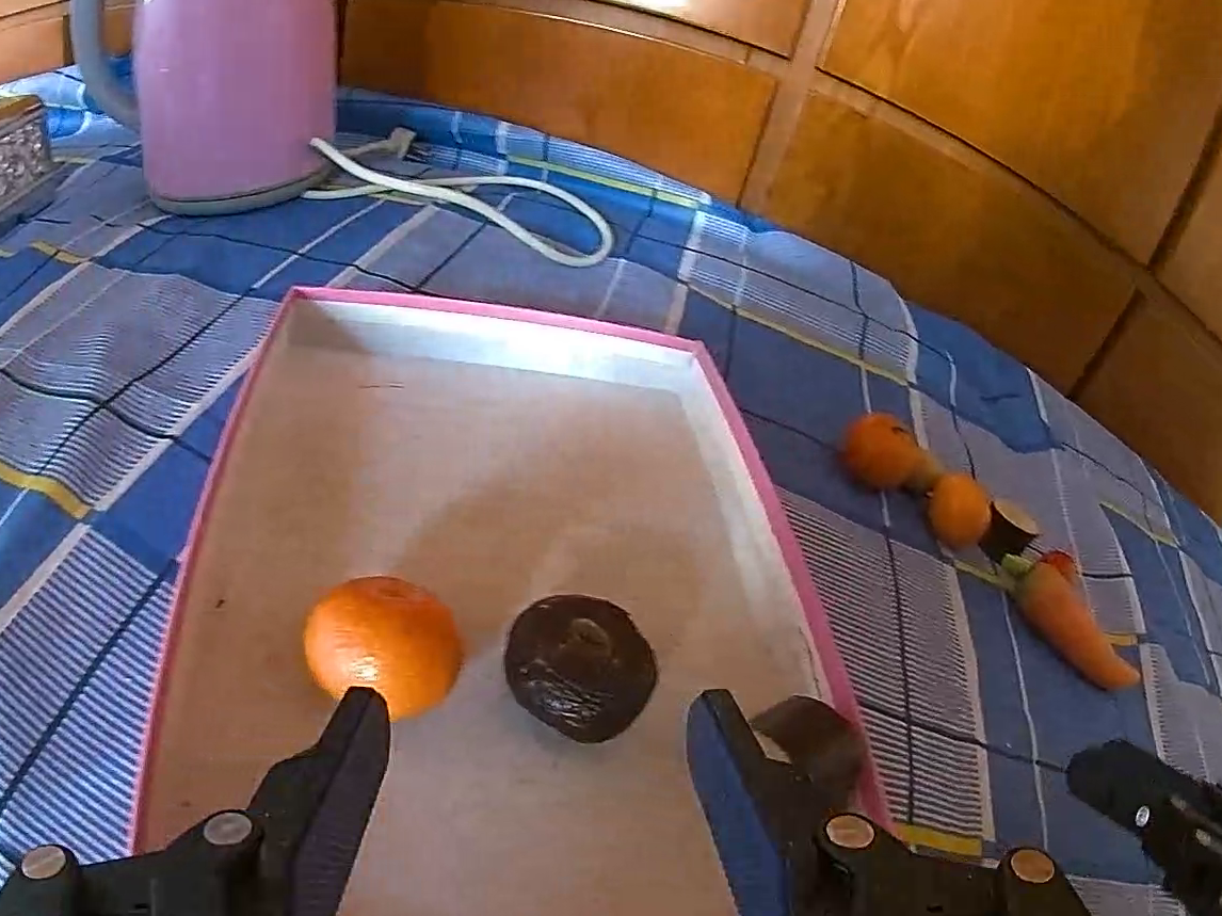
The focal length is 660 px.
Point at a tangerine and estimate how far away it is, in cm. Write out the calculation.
Pixel: (383, 633)
Edges: (306, 620), (460, 668)
Span in the image = sqrt((460 - 306)^2 + (668 - 620)^2) = 161 px
Actual span ≈ 4.0 cm
Distance = focal length * actual span / span in the image = 660 * 4.0 / 161 = 16.4 cm
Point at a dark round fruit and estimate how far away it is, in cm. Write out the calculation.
Pixel: (579, 662)
Edges: (513, 624), (645, 702)
Span in the image = sqrt((645 - 513)^2 + (702 - 624)^2) = 153 px
Actual span ≈ 4.2 cm
Distance = focal length * actual span / span in the image = 660 * 4.2 / 153 = 18.1 cm
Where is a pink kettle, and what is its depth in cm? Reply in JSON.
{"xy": [264, 61], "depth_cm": 30.4}
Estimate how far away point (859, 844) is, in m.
0.070
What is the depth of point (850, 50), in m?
0.358
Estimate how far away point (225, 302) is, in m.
0.292
